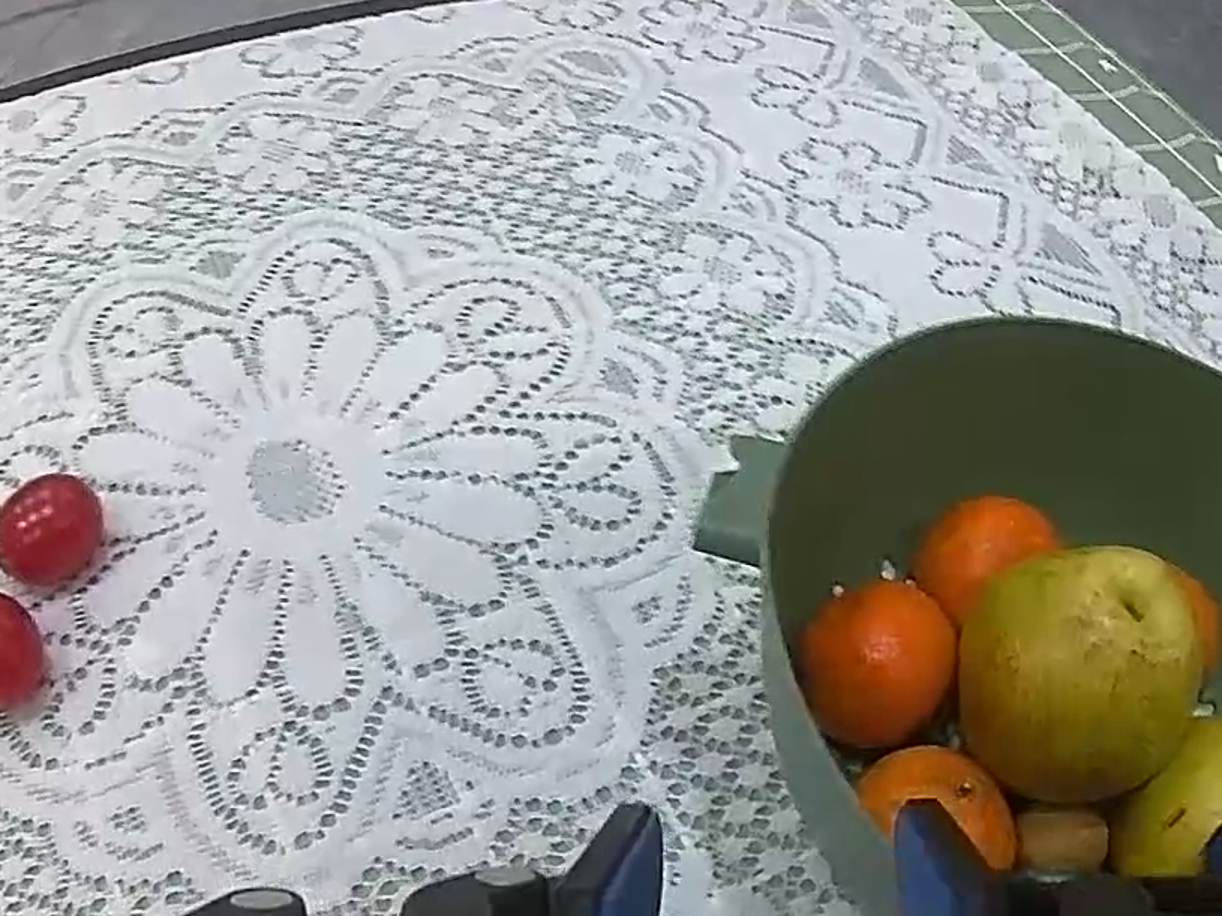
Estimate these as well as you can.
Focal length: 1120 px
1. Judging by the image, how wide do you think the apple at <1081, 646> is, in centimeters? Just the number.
6.0
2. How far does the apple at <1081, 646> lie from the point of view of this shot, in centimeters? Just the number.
24.9
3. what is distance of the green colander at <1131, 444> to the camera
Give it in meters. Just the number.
0.332
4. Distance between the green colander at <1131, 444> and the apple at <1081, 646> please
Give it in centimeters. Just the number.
10.8
